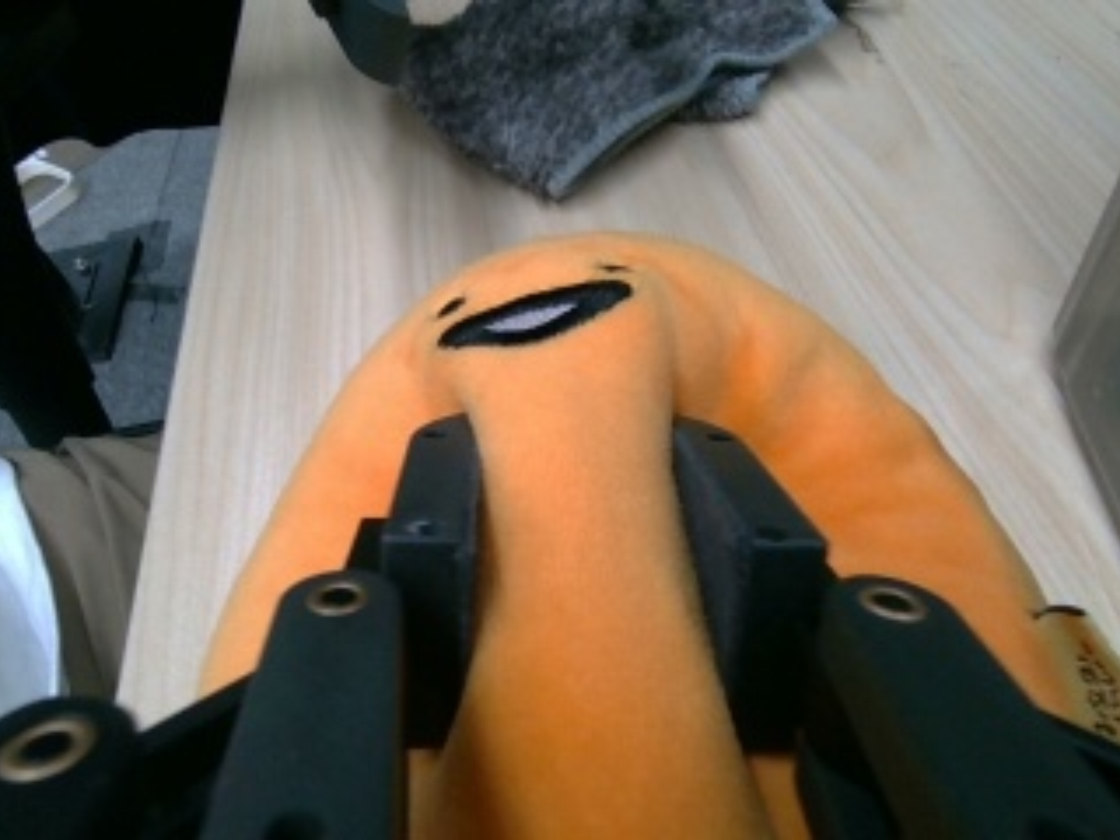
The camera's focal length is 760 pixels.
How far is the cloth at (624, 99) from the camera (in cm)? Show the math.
Actual span ≈ 12.6 cm
Edge pixels: (411, 99), (757, 99)
Apparent span = 757 - 411 = 346 px
Distance from the camera = focal length · actual span / apparent span = 760 · 12.6 / 346 = 27.7 cm
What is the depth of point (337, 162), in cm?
29.7
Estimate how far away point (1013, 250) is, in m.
0.221
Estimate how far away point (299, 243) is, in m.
0.270
